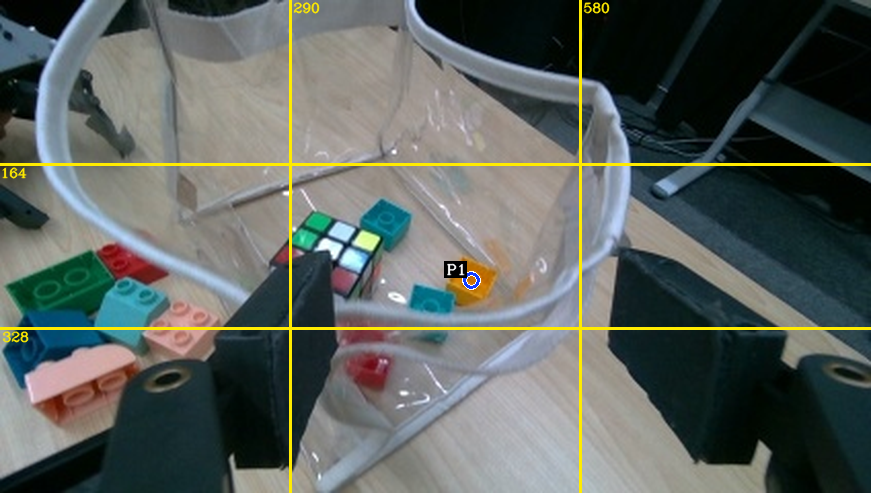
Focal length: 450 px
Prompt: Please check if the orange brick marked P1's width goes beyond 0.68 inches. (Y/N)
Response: Y

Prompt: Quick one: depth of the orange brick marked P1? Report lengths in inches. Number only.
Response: 13.9

